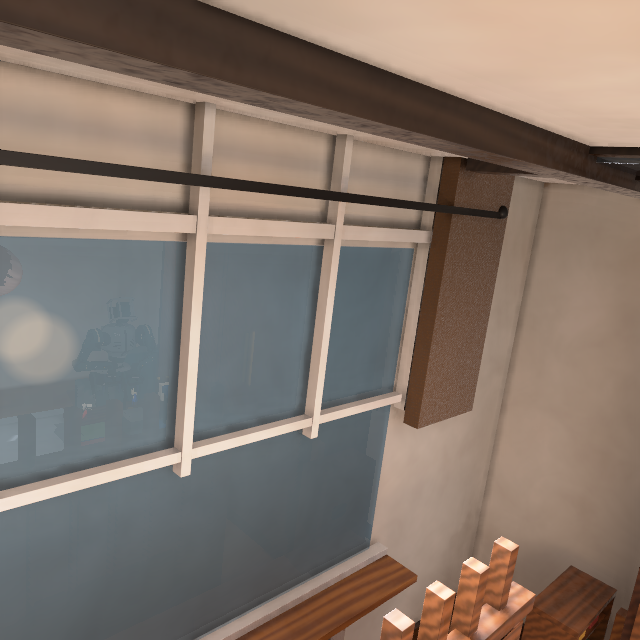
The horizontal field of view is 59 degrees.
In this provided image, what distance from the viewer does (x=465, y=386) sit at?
2.662 metres

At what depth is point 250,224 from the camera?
5.571 feet

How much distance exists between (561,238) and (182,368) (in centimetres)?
226.8

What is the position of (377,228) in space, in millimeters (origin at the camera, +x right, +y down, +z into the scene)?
(215, -341, 2103)

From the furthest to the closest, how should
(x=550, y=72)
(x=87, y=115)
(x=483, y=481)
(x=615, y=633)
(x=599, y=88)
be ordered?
1. (x=483, y=481)
2. (x=615, y=633)
3. (x=87, y=115)
4. (x=599, y=88)
5. (x=550, y=72)

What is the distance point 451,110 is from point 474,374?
1.842 metres

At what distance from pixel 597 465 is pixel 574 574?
583 mm

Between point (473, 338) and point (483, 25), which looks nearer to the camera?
point (483, 25)

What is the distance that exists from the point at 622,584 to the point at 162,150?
3.070m

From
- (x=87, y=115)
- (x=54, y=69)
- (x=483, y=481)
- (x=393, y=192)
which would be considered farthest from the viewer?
(x=483, y=481)

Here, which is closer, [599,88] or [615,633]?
[599,88]

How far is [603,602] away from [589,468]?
69.5 cm

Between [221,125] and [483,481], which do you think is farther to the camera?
[483,481]

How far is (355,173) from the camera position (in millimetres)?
2064

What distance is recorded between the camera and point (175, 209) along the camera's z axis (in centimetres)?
160.1

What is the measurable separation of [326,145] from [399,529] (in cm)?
196.3

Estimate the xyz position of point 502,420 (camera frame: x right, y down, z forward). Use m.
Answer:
(1.092, 0.601, 3.372)

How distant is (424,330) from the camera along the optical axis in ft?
7.846

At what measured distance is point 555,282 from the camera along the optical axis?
121.45 inches

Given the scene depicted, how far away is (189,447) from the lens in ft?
5.678

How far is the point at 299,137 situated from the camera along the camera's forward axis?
184.7 centimetres

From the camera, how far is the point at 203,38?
678 millimetres

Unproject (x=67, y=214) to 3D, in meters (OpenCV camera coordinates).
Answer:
(-0.595, -0.248, 1.327)
